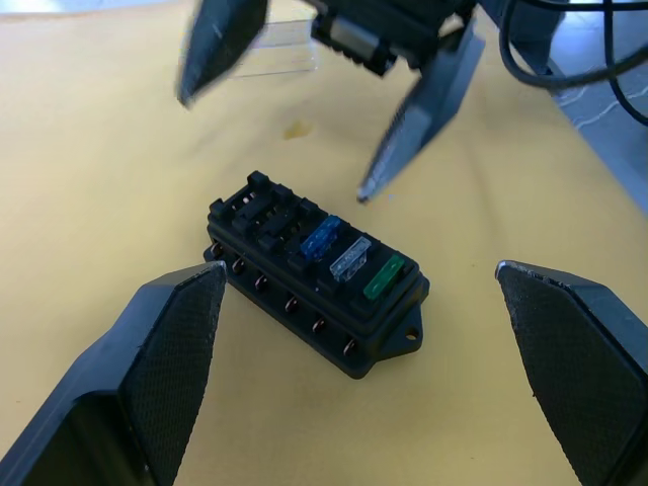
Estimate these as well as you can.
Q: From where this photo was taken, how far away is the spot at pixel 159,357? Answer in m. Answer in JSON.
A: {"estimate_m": 0.07}
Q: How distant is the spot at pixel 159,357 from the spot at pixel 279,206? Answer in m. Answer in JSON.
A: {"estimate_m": 0.12}
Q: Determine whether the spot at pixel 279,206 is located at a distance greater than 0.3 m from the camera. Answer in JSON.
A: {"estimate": false}
